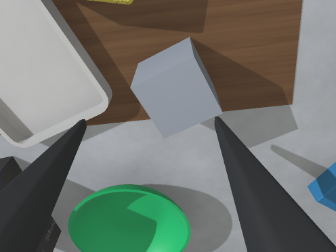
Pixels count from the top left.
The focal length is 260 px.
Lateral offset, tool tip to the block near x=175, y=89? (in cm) 1.5 centimetres right
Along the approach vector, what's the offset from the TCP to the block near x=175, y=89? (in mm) 35 millimetres
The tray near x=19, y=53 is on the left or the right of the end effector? left
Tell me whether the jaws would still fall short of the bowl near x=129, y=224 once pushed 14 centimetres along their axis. no
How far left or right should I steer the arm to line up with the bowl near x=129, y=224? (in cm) 3.5 centimetres left
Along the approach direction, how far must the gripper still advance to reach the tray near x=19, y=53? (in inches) 3.2 inches
